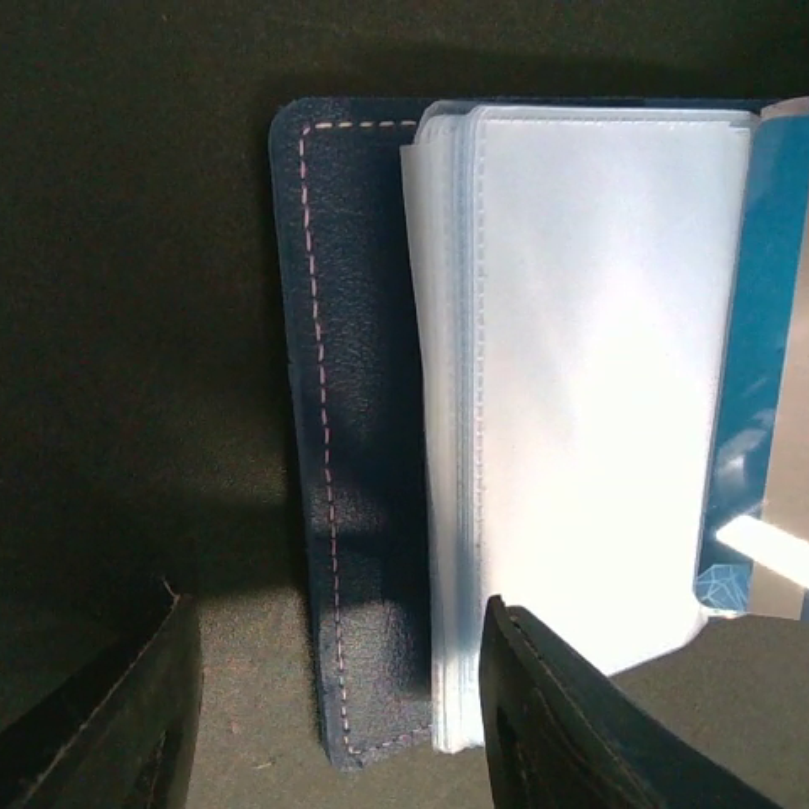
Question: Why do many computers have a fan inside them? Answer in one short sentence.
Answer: The fan moves air over hot parts to keep them from overheating.

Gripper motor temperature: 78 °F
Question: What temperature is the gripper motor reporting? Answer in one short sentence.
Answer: The gripper motor is reporting 78 °F.

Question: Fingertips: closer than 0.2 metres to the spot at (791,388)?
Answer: Yep

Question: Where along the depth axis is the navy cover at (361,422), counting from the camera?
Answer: About 0.098 metres

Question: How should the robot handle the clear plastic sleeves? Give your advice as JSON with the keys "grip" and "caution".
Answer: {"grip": "light pinch near the edge", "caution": "avoid creasing or tearing the thin plastic"}

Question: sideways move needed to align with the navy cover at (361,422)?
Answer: Right 0.003 metres

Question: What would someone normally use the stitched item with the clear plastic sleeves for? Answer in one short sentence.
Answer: It is normally used to hold and protect cards or similar small flat items.

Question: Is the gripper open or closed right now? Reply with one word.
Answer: Open

